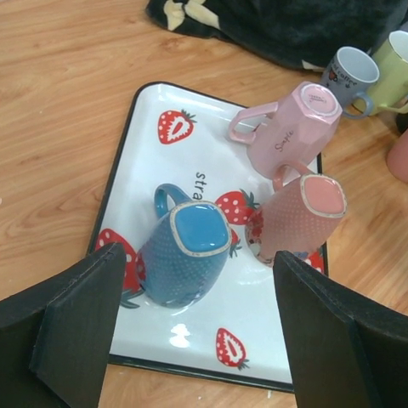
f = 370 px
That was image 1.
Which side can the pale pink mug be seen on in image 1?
right
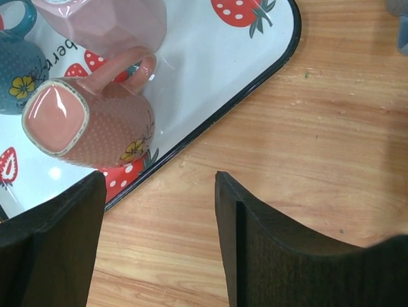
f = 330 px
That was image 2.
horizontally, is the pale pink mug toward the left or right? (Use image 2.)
left
